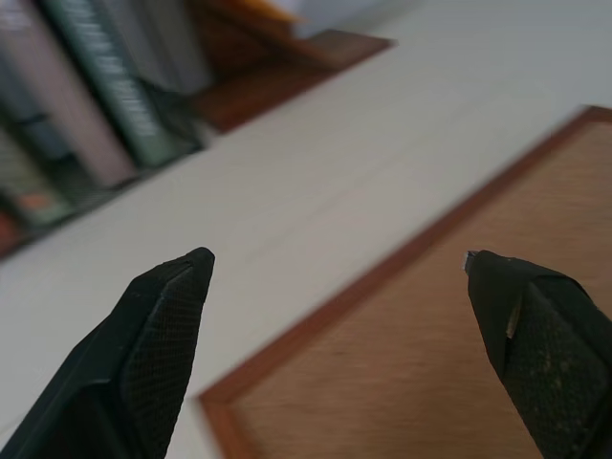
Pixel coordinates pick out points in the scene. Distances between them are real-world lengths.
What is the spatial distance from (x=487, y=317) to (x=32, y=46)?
0.51 m

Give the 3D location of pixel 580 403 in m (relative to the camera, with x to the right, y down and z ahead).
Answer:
(0.045, 0.028, 0.060)

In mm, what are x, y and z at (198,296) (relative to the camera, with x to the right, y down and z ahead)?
(-26, 16, 92)

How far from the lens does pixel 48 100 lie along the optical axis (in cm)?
43.2

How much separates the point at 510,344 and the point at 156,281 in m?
0.07

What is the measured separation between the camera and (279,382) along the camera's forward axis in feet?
0.71

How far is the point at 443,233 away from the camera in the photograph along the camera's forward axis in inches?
10.38

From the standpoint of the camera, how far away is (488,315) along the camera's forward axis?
88 mm

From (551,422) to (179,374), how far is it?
72 mm

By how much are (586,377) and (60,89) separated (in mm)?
530

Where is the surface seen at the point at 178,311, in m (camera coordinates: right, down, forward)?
(-0.026, 0.016, 0.077)

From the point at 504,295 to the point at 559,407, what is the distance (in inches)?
0.91

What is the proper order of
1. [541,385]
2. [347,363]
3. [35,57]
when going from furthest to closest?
[35,57]
[347,363]
[541,385]

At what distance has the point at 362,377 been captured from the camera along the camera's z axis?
0.669 ft

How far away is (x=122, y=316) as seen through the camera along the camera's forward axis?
0.07 metres

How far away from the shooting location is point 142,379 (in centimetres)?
6.2

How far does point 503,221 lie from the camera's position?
0.849 ft

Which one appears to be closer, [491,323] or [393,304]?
[491,323]

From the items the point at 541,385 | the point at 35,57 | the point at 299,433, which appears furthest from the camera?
the point at 35,57

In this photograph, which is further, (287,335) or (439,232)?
(439,232)

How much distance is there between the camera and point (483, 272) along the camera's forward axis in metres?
0.09

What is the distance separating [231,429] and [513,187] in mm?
253

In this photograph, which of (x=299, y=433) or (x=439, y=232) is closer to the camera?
(x=299, y=433)
